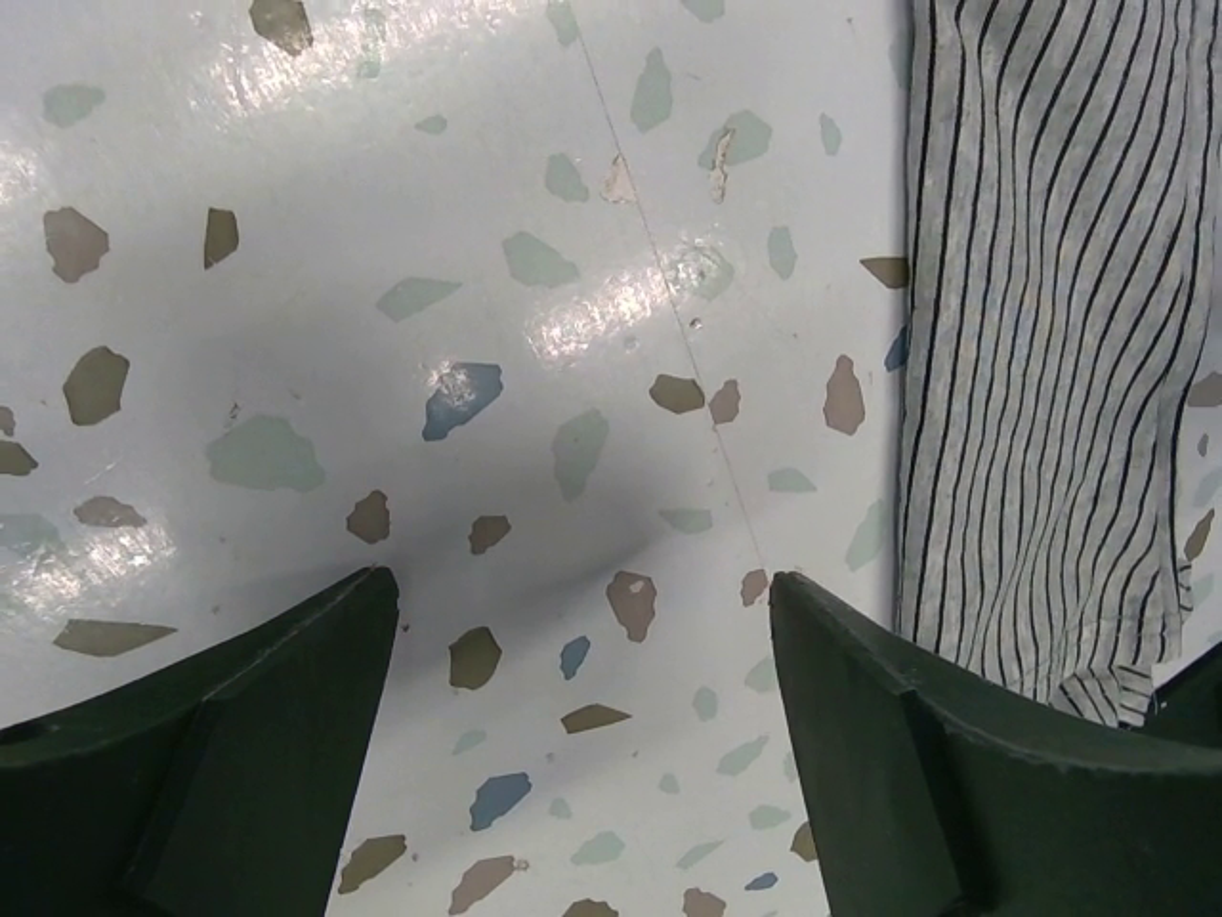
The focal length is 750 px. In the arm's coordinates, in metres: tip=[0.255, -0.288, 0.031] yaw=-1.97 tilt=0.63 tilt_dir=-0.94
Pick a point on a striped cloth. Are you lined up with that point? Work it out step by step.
Striped cloth: at (1062, 142)
Going straight down, the gripper lands at: (553, 548)
Gap right in the image ≈ 0.133 m
Gap up in the image ≈ 0.090 m
Image right, in the arm's axes = (cos(yaw), sin(yaw)) = (cos(-1.97), sin(-1.97)) = (-0.389, -0.921)
Image up, in the arm's axes = (-sin(yaw), cos(yaw)) = (0.921, -0.389)
Move = gap right × image right + gap up × image up = 0.133 × (-0.389, -0.921) + 0.090 × (0.921, -0.389) = (0.031, -0.158) m
Goal = tip + move = (0.255, -0.288) + (0.031, -0.158) = (0.286, -0.446) m
Length of the move = √(0.031² + (-0.158)²) = 0.161 m
Lined up (within 0.02 m)? 0.161 ≥ 0.02, so no
